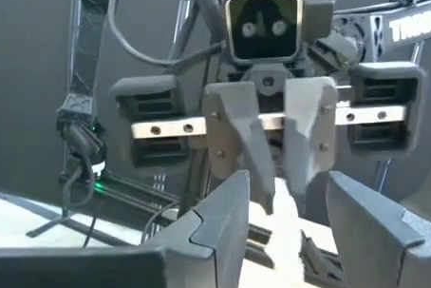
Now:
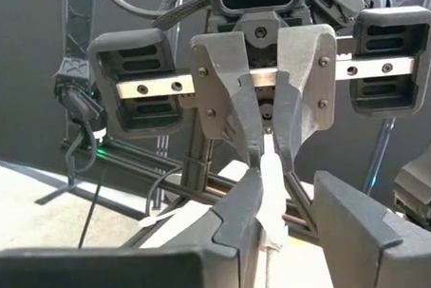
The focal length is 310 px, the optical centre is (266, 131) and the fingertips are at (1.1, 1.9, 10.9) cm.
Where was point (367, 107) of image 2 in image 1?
[364, 150]
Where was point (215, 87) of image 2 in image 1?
[226, 131]
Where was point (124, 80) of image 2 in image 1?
[139, 121]
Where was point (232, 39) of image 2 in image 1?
[244, 88]
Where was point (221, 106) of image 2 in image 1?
[231, 148]
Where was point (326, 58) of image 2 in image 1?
[327, 106]
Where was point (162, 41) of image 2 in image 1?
[176, 86]
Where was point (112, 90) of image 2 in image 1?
[127, 130]
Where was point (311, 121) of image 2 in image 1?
[314, 162]
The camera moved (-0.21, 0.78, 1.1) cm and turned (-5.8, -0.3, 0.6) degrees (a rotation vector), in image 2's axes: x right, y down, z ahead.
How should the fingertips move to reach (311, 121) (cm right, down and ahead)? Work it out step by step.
In image 1: (314, 162)
Lens distortion: small
With the camera's turn undone = (314, 162) rotated by (5.8, 0.3, -0.6) degrees = (316, 130)
Shift in y = 130 - 121 = 9 px, too small to triangulate
Depth: about 17.2 cm
Right of the camera = (x - centre x) * depth / focal length = (311 - 266) * 17.2 / 310 = 2.5 cm
Down from the camera = (y - centre y) * depth / focal length = (121 - 131) * 17.2 / 310 = -0.6 cm
From the fingertips = (right, down, depth) - fingertips = (2.5, -0.6, 17.2) - (1.1, 1.9, 10.9) = (1.4, -2.5, 6.3) cm
Between the fingers? no
